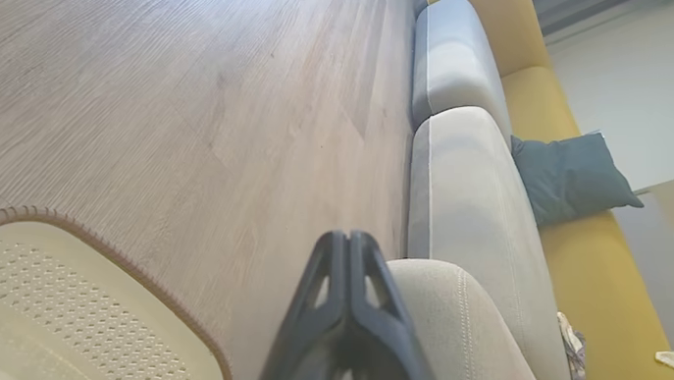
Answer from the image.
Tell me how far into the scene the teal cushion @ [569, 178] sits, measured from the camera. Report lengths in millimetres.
1911 millimetres
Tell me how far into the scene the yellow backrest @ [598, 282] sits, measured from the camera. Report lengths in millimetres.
1653 millimetres
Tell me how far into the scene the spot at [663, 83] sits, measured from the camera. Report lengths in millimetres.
2708 millimetres
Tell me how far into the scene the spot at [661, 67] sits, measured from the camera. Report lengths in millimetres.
2824 millimetres
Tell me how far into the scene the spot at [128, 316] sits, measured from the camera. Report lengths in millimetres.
465 millimetres
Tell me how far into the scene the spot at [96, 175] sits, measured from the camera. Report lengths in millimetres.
612 millimetres
